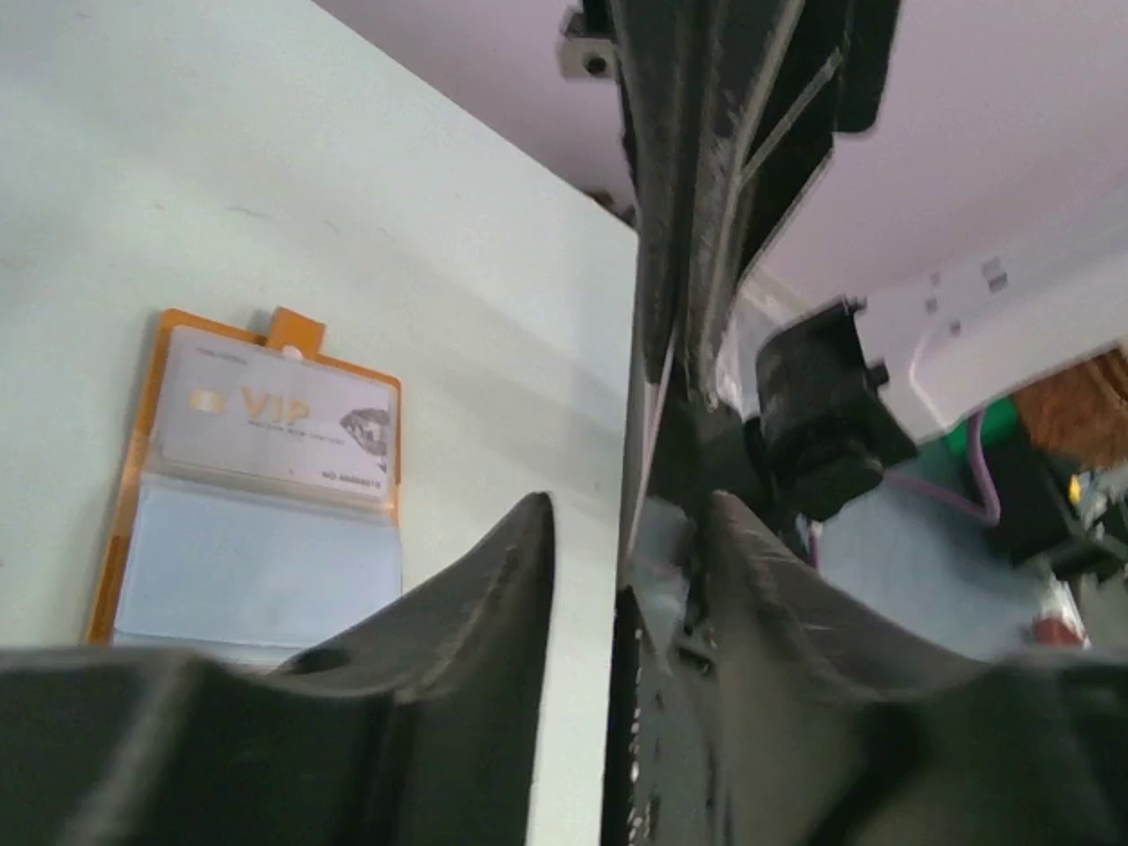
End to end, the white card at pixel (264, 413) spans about 9.2 cm.
